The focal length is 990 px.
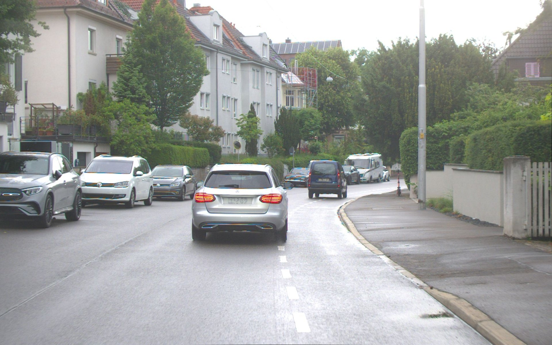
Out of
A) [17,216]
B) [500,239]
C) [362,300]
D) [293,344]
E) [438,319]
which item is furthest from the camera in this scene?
[17,216]

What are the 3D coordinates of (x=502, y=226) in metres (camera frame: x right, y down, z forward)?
(4.68, 1.18, 20.25)

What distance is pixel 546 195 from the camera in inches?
676

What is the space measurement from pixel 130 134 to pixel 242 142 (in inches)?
780

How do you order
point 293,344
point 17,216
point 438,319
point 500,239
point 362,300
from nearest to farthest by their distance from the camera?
1. point 293,344
2. point 438,319
3. point 362,300
4. point 500,239
5. point 17,216

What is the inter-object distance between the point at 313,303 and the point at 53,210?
12.0 meters

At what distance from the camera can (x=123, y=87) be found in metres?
58.4

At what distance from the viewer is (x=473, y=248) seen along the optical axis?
1572 centimetres

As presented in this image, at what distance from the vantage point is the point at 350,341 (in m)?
8.00

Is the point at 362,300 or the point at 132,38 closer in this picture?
the point at 362,300

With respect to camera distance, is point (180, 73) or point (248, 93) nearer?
point (180, 73)

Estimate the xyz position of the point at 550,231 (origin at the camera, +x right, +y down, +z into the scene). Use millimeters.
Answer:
(4789, 1066, 17081)

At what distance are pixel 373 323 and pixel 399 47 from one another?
151 ft

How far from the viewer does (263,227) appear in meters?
17.1

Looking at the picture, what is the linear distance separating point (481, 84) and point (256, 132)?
25913 mm

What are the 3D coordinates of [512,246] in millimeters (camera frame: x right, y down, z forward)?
(3802, 1229, 15702)

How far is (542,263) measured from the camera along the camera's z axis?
13199mm

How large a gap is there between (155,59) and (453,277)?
45163mm

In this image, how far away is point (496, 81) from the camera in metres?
50.5

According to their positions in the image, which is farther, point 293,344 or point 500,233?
point 500,233

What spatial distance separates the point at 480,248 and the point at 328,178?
31.0m

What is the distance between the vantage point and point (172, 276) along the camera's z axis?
39.9 feet

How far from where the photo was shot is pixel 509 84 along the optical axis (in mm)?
52043
